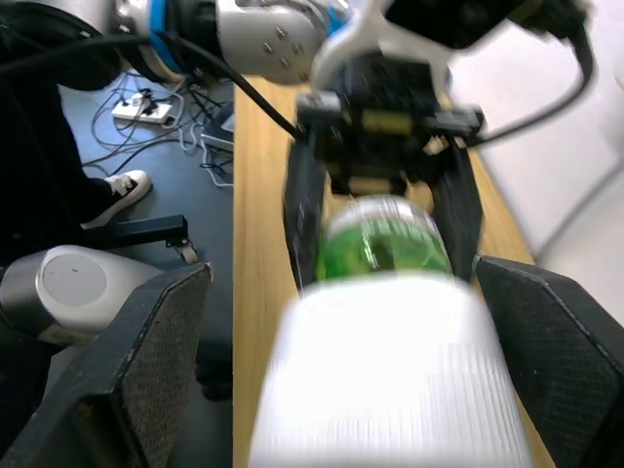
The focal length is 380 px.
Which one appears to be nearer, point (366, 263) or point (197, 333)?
point (197, 333)

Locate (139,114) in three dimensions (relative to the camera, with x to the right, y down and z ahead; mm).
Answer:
(-669, -451, 1459)

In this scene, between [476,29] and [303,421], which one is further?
[476,29]

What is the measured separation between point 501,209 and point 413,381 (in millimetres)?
387

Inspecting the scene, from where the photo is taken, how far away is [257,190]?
423 millimetres

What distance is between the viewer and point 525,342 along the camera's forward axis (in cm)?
7.9

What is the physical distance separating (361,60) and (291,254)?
92 millimetres

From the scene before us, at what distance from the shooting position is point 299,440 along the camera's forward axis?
0.065 metres

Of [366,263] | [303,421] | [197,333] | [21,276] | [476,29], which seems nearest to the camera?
[303,421]

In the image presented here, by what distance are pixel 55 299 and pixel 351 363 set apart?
0.361m

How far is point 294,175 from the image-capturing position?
15.0 centimetres

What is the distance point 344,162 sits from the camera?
0.571 ft

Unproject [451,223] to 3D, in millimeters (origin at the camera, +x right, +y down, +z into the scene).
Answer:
(54, -3, 147)

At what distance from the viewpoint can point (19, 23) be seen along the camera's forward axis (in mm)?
226

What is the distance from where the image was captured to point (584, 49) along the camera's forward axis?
157 mm

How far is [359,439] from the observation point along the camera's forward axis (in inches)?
2.46

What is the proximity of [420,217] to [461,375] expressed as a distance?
6.6 centimetres

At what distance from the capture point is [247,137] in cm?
47.7

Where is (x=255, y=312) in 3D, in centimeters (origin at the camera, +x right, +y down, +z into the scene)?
(-5.0, 7.1, 33.3)

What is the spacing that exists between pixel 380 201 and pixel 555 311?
6.9 cm

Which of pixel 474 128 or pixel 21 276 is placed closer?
pixel 474 128

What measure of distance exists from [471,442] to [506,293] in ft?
0.127

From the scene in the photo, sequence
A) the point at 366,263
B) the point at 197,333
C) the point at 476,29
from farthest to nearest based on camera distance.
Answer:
1. the point at 476,29
2. the point at 366,263
3. the point at 197,333
